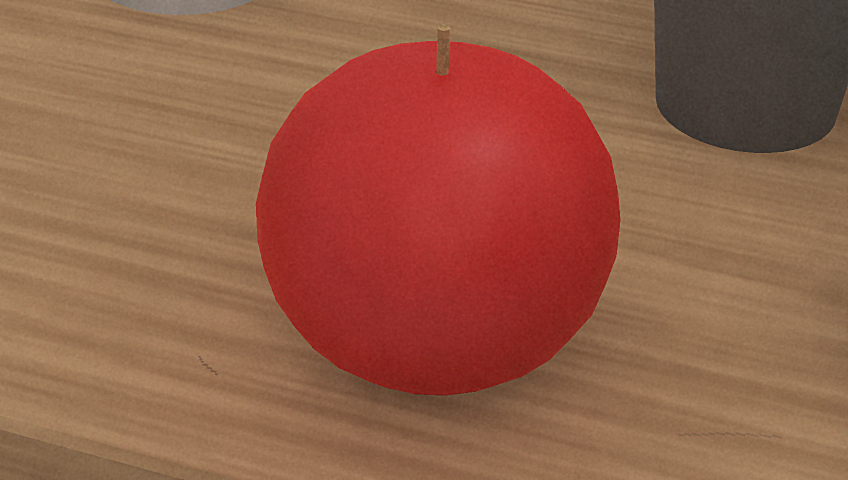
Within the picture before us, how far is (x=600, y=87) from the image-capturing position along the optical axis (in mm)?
474

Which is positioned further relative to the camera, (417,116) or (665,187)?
(665,187)

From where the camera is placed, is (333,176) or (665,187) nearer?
(333,176)

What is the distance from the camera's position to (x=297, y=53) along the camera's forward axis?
48.6 centimetres

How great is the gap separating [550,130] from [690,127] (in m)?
0.127

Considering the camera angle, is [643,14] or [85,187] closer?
[85,187]

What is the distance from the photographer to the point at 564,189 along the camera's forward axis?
330 mm

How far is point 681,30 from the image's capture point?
17.17 inches

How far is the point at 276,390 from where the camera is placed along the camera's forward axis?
0.367 m

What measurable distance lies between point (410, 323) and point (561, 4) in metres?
0.211

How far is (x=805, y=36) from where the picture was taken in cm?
42.3

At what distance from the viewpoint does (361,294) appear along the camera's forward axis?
0.328 meters

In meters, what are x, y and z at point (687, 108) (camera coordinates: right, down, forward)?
(0.071, -0.035, 0.449)

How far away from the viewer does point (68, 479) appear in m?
0.360

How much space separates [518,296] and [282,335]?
0.075 m

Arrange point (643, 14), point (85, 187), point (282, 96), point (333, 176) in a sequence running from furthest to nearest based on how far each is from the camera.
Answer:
point (643, 14), point (282, 96), point (85, 187), point (333, 176)

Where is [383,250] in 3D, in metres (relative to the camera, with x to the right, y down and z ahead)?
(-0.008, 0.002, 0.323)

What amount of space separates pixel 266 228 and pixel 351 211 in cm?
2.6

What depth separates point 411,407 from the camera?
1.193 feet

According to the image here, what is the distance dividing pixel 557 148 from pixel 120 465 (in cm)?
11.3

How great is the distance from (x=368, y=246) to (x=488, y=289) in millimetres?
25

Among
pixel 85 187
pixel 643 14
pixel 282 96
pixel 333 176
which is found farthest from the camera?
pixel 643 14

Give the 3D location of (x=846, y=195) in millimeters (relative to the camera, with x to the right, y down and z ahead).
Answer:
(109, -11, 433)
